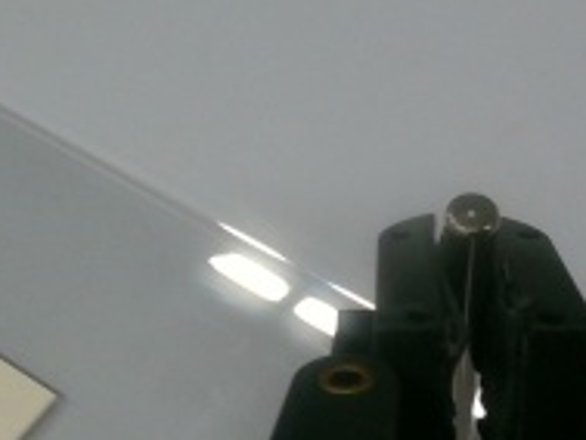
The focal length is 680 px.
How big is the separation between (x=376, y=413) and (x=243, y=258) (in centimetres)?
10.1

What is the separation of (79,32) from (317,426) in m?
0.211

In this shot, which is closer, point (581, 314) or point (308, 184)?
point (581, 314)

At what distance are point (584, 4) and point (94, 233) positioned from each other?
6.40 inches

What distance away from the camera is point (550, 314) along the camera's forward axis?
74 mm

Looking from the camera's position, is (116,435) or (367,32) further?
(367,32)

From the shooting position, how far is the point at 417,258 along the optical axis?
93 mm

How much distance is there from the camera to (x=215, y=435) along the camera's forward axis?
0.137 meters

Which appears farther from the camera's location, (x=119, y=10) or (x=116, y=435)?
(x=119, y=10)

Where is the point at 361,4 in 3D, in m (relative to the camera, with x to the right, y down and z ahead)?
(0.023, -0.072, 0.227)

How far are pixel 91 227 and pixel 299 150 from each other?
0.057m

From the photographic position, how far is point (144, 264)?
0.170 m

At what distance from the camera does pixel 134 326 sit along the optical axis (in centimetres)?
15.8

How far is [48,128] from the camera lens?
8.34 inches

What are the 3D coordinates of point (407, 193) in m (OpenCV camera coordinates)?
(0.029, -0.007, 0.169)

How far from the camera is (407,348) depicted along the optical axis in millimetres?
77

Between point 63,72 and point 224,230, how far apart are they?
3.68 inches

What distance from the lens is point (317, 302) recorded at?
0.153m

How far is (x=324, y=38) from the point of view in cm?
21.8

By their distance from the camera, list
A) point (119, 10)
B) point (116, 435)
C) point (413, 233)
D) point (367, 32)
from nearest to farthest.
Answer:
point (413, 233), point (116, 435), point (367, 32), point (119, 10)

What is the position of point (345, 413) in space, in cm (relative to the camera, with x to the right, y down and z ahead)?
(0.5, 2.0, 6.7)

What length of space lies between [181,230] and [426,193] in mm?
62

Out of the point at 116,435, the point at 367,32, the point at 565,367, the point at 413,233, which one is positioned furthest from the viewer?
the point at 367,32
